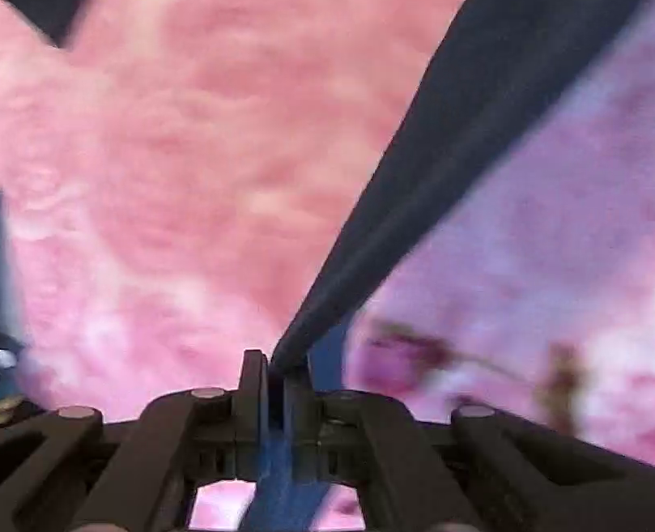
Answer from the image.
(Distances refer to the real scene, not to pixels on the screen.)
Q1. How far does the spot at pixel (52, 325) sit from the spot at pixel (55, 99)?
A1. The distance from the spot at pixel (55, 99) to the spot at pixel (52, 325) is 15.9 cm.

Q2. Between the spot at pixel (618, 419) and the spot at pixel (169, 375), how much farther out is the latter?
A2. Relative to the spot at pixel (618, 419), the spot at pixel (169, 375) is further back by 10.8 cm.

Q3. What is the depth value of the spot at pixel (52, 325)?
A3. From where the picture was taken, the spot at pixel (52, 325) is about 39.7 cm away.

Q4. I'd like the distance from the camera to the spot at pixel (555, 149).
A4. The picture puts the spot at pixel (555, 149) at a depth of 23.9 cm.

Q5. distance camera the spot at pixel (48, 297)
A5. In this image, the depth of the spot at pixel (48, 297) is roughly 39.7 cm.

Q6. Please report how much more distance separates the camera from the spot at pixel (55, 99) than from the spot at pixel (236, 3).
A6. The distance from the camera to the spot at pixel (55, 99) minus the distance to the spot at pixel (236, 3) comes out to 8.2 cm.

